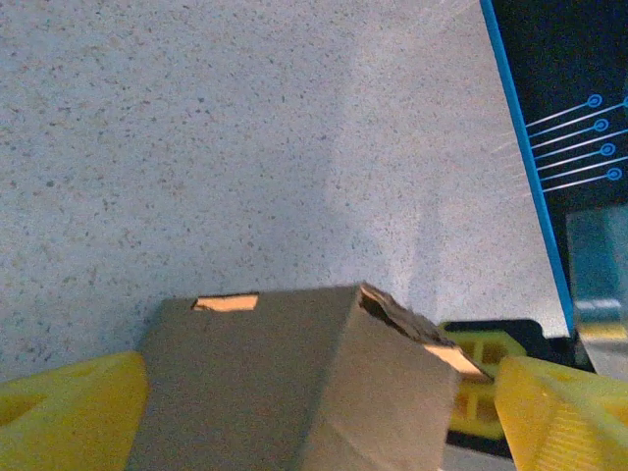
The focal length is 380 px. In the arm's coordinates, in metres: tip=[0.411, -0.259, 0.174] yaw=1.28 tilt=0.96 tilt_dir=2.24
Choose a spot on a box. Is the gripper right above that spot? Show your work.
Box: pixel (293, 383)
Where the gripper would land: (314, 374)
Gap right in the picture ≈ -0.001 m
Gap up in the picture ≈ -0.003 m
Picture right, in the arm's axes = (cos(yaw), sin(yaw)) = (cos(1.28), sin(1.28)) = (0.287, 0.958)
Picture up, in the arm's axes = (-sin(yaw), cos(yaw)) = (-0.958, 0.287)
Move = gap right × picture right + gap up × picture up = -0.001 × (0.287, 0.958) + (-0.003) × (-0.958, 0.287) = (0.003, -0.002) m
Goal = tip + move = (0.411, -0.259) + (0.003, -0.002) = (0.414, -0.261) m
Distance to move = √(0.003² + (-0.002)²) = 0.004 m
Lined up (within 0.02 m)? 0.004 < 0.02, so yes
